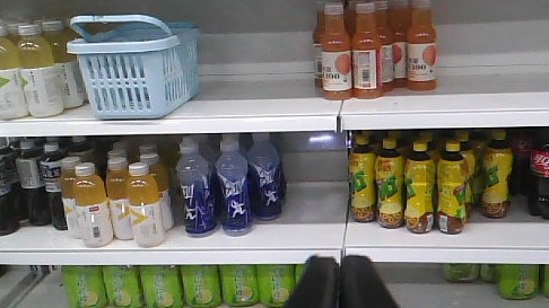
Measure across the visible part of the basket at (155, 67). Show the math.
Real span ≈ 20.7 cm
Edges: (80, 67), (197, 67)
Span in the image = 197 - 80 = 117 px
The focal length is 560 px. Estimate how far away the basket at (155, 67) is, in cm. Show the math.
Distance = focal length * real span / span in the image = 560 * 20.7 / 117 = 99.1 cm
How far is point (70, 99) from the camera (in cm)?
107.8
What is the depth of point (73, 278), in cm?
133.3
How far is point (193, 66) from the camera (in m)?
1.09
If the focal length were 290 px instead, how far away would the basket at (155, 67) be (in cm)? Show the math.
Distance = focal length * real span / span in the image = 290 * 20.7 / 117 = 51.3 cm
